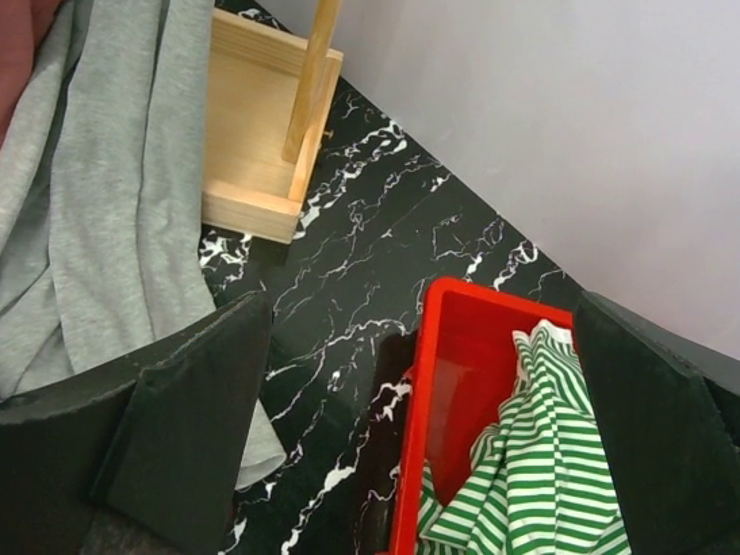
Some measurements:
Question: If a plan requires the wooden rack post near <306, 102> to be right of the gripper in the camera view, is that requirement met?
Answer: No.

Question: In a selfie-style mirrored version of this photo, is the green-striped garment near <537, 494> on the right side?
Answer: No.

